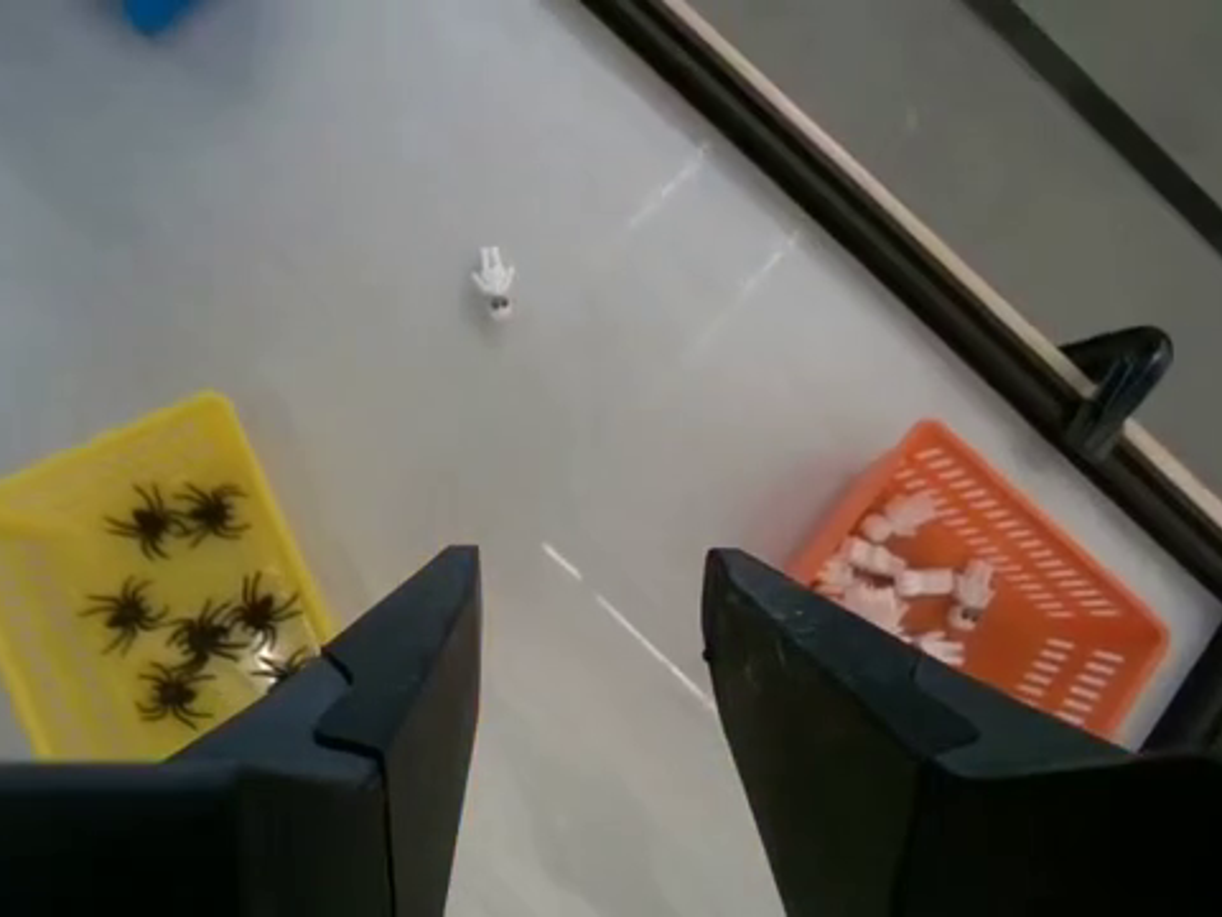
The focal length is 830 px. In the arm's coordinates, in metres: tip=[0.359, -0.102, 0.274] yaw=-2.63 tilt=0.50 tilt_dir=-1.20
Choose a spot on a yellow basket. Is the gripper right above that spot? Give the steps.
Yellow basket: at (39, 551)
Where the gripper would land: (509, 577)
Gap right in the picture: about -0.198 m
Gap up in the picture: about 0.009 m
Picture right, in the arm's axes = (cos(yaw), sin(yaw)) = (cos(-2.63), sin(-2.63)) = (-0.872, -0.490)
Picture up, in the arm's axes = (-sin(yaw), cos(yaw)) = (0.490, -0.872)
Move = gap right * picture right + gap up * picture up = -0.198 * (-0.872, -0.490) + 0.009 * (0.490, -0.872) = (0.177, 0.089) m
New position = tip + move = (0.359, -0.102) + (0.177, 0.089) = (0.536, -0.013) m
Length of the move = sqrt(0.177^2 + 0.089^2) = 0.198 m
Lined up (within 0.02 m)? 0.198 >= 0.02, so no
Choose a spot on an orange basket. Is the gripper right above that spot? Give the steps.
Orange basket: at (1067, 638)
Where the gripper would land: (509, 577)
Gap right in the picture: about 0.273 m
Gap up in the picture: about -0.028 m
Picture right, in the arm's axes = (cos(yaw), sin(yaw)) = (cos(-2.63), sin(-2.63)) = (-0.872, -0.490)
Picture up, in the arm's axes = (-sin(yaw), cos(yaw)) = (0.490, -0.872)
Move = gap right * picture right + gap up * picture up = 0.273 * (-0.872, -0.490) + (-0.028) * (0.490, -0.872) = (-0.252, -0.109) m
New position = tip + move = (0.359, -0.102) + (-0.252, -0.109) = (0.107, -0.211) m
Length of the move = sqrt((-0.252)^2 + (-0.109)^2) = 0.275 m
Lined up (within 0.02 m)? 0.275 >= 0.02, so no
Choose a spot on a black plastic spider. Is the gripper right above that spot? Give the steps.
Black plastic spider: at (136, 620)
Where the gripper would land: (509, 577)
Gap right in the picture: about -0.161 m
Gap up in the picture: about -0.020 m
Picture right, in the arm's axes = (cos(yaw), sin(yaw)) = (cos(-2.63), sin(-2.63)) = (-0.872, -0.490)
Picture up, in the arm's axes = (-sin(yaw), cos(yaw)) = (0.490, -0.872)
Move = gap right * picture right + gap up * picture up = -0.161 * (-0.872, -0.490) + (-0.020) * (0.490, -0.872) = (0.131, 0.096) m
New position = tip + move = (0.359, -0.102) + (0.131, 0.096) = (0.490, -0.006) m
Length of the move = sqrt(0.131^2 + 0.096^2) = 0.162 m
Lined up (within 0.02 m)? 0.162 >= 0.02, so no
